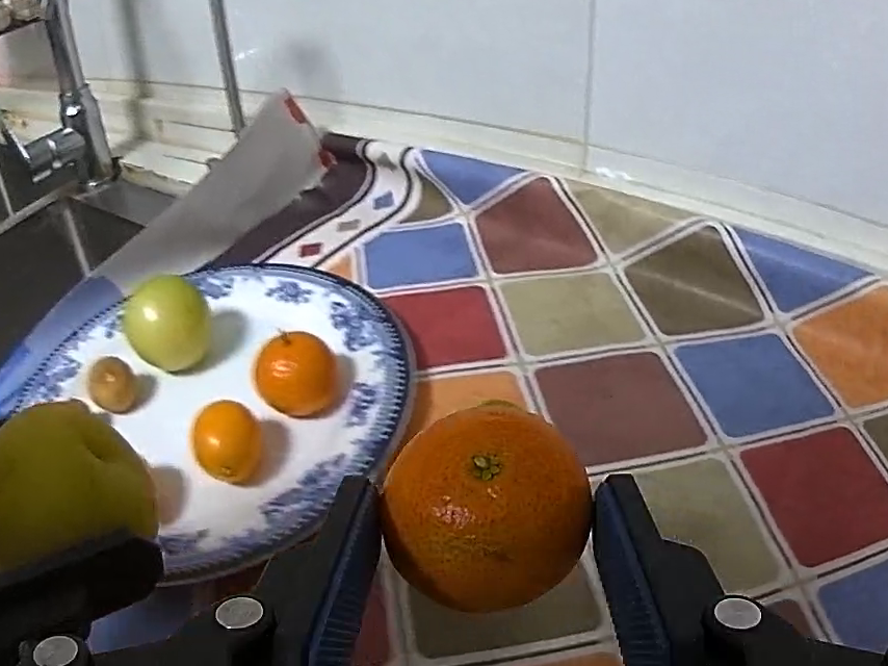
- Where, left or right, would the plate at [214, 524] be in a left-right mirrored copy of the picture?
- Right.
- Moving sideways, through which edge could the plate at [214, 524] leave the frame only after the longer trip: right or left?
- Right.
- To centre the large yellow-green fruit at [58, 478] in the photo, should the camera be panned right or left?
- Left.
